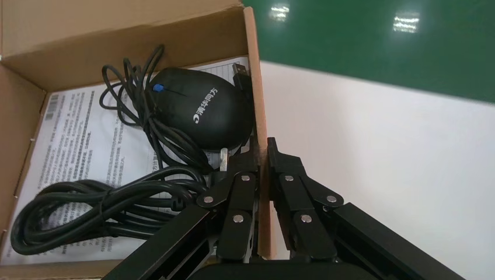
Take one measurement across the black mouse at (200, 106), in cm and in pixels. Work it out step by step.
Physical span ≈ 5.0 cm
Edge pixels: (184, 132), (220, 77)
Span in pixels = √((220 − 184)² + (132 − 77)²) = 66 px
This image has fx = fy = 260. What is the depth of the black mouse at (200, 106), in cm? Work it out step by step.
Depth = focal length × physical span / span in pixels = 260 × 5.0 / 66 = 19.7 cm
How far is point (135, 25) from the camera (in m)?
0.21
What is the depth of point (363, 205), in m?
0.25
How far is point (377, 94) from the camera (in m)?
0.29
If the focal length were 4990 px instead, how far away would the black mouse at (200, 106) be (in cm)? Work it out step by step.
Depth = focal length × physical span / span in pixels = 4990 × 5.0 / 66 = 378.0 cm
